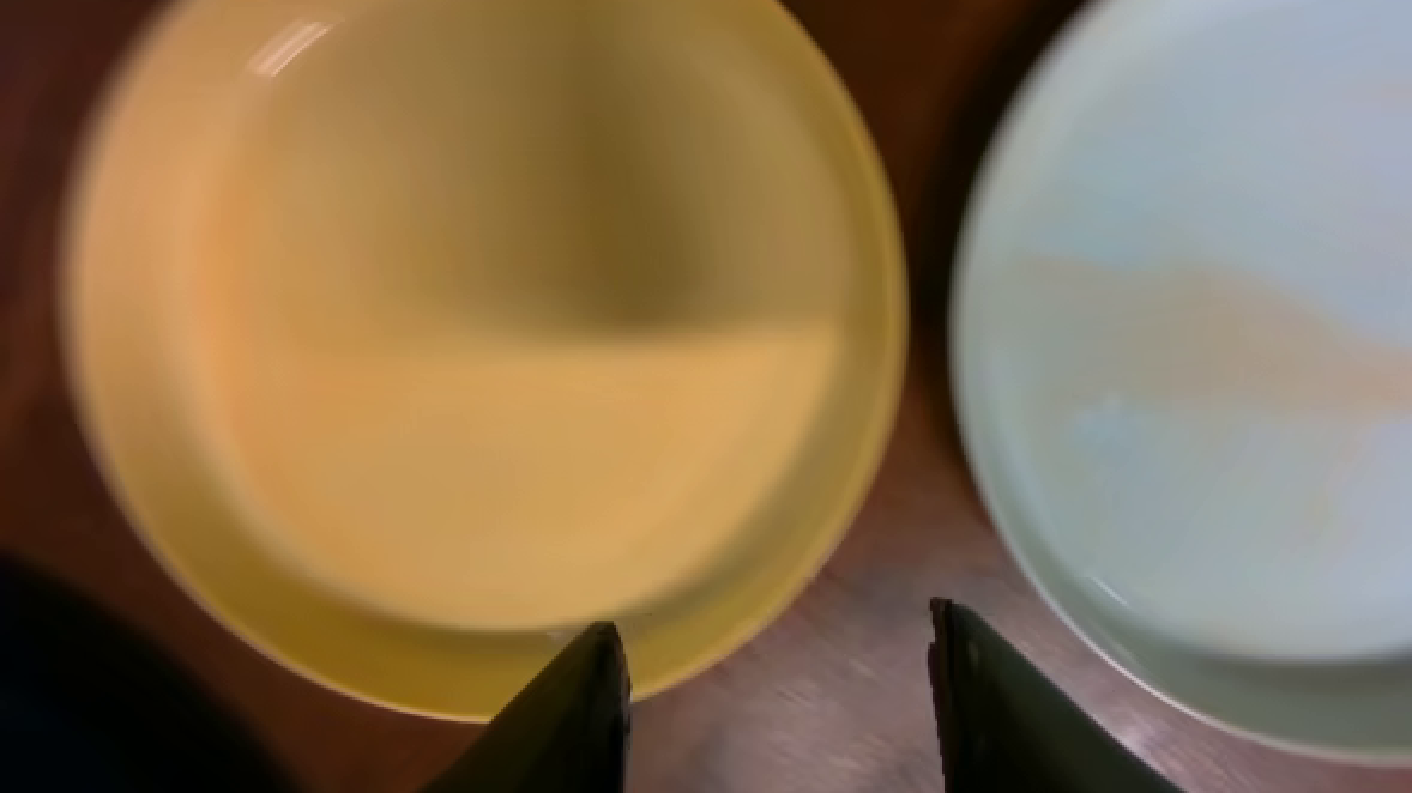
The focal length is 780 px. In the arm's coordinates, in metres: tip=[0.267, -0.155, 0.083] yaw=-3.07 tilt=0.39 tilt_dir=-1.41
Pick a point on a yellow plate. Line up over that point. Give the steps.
Yellow plate: at (480, 324)
Going straight down, the gripper lands at: (776, 524)
Error right in the picture: about -0.072 m
Error up in the picture: about 0.047 m
Picture right, in the arm's axes = (cos(yaw), sin(yaw)) = (cos(-3.07), sin(-3.07)) = (-0.997, -0.072)
Picture up, in the arm's axes = (-sin(yaw), cos(yaw)) = (0.072, -0.997)
Move = error right * picture right + error up * picture up = -0.072 * (-0.997, -0.072) + 0.047 * (0.072, -0.997) = (0.075, -0.042) m
Goal = tip + move = (0.267, -0.155) + (0.075, -0.042) = (0.342, -0.197) m
Distance to move = sqrt(0.075^2 + (-0.042)^2) = 0.086 m
Lined up before the move (within 0.02 m)? 0.086 >= 0.02, so no
